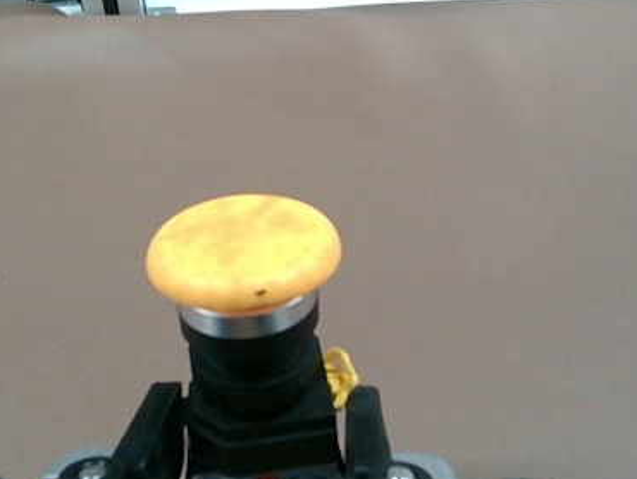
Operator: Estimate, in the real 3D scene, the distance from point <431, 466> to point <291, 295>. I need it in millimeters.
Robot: 42
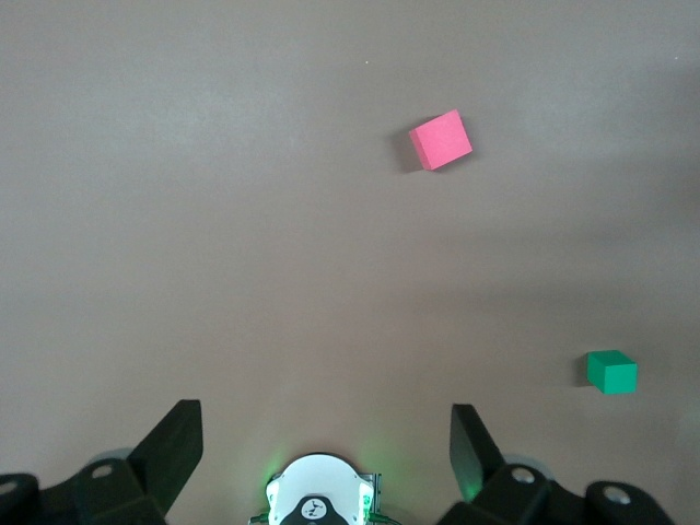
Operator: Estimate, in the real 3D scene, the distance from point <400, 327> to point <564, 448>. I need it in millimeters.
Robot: 371
